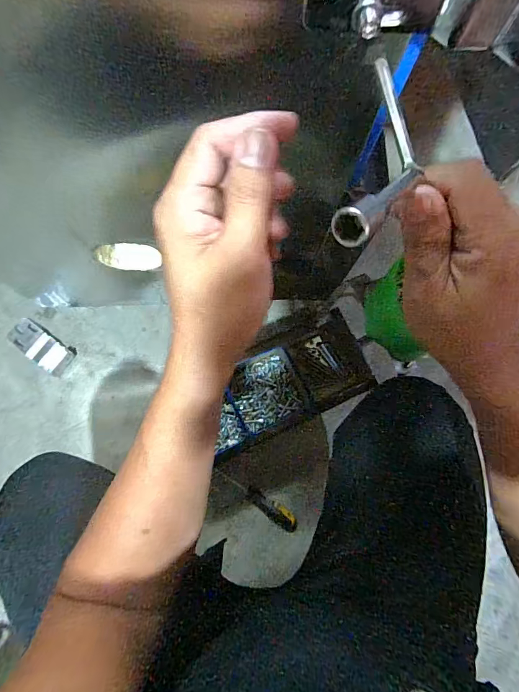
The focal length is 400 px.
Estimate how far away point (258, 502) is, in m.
0.739
